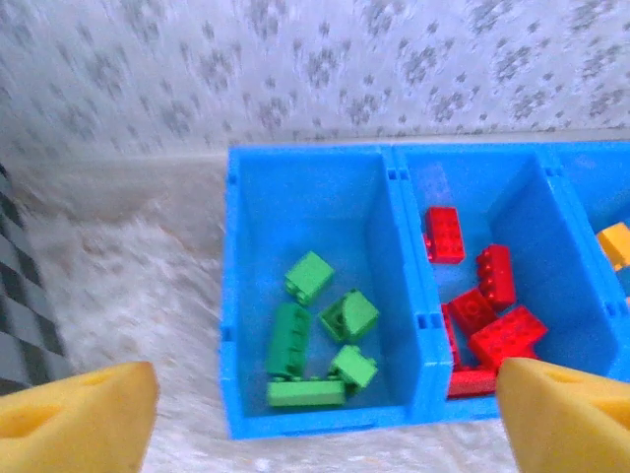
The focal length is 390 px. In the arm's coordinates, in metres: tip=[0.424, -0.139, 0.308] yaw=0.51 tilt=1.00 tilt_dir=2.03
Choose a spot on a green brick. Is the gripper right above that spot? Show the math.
Green brick: pixel (311, 273)
Going straight down, the gripper lands at: (299, 447)
Offset right in the picture ≈ 0.007 m
Offset up in the picture ≈ 0.150 m
Picture right, in the arm's axes = (cos(yaw), sin(yaw)) = (cos(0.51), sin(0.51)) = (0.873, 0.488)
Picture up, in the arm's axes = (-sin(yaw), cos(yaw)) = (-0.488, 0.873)
Move = offset right * picture right + offset up * picture up = 0.007 * (0.873, 0.488) + 0.150 * (-0.488, 0.873) = (-0.067, 0.134) m
New position = tip + move = (0.424, -0.139) + (-0.067, 0.134) = (0.357, -0.005) m
Length of the move = sqrt((-0.067)^2 + 0.134^2) = 0.150 m
Lined up (within 0.02 m)? 0.150 >= 0.02, so no
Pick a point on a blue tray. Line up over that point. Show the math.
Blue tray: pixel (350, 204)
Going straight down, the gripper lands at: (299, 447)
Offset right in the picture ≈ 0.047 m
Offset up in the picture ≈ 0.227 m
Picture right, in the arm's axes = (cos(yaw), sin(yaw)) = (cos(0.51), sin(0.51)) = (0.873, 0.488)
Picture up, in the arm's axes = (-sin(yaw), cos(yaw)) = (-0.488, 0.873)
Move = offset right * picture right + offset up * picture up = 0.047 * (0.873, 0.488) + 0.227 * (-0.488, 0.873) = (-0.070, 0.221) m
New position = tip + move = (0.424, -0.139) + (-0.070, 0.221) = (0.354, 0.082) m
Length of the move = sqrt((-0.070)^2 + 0.221^2) = 0.232 m
Lined up before moving (within 0.02 m)? 0.232 >= 0.02, so no
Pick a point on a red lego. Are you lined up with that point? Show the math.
Red lego: pixel (443, 221)
Going straight down, the gripper lands at: (299, 447)
Offset right in the picture ≈ 0.155 m
Offset up in the picture ≈ 0.224 m
Picture right, in the arm's axes = (cos(yaw), sin(yaw)) = (cos(0.51), sin(0.51)) = (0.873, 0.488)
Picture up, in the arm's axes = (-sin(yaw), cos(yaw)) = (-0.488, 0.873)
Move = offset right * picture right + offset up * picture up = 0.155 * (0.873, 0.488) + 0.224 * (-0.488, 0.873) = (0.026, 0.271) m
New position = tip + move = (0.424, -0.139) + (0.026, 0.271) = (0.450, 0.132) m
Length of the move = sqrt(0.026^2 + 0.271^2) = 0.272 m
Lined up (within 0.02 m)? 0.272 >= 0.02, so no
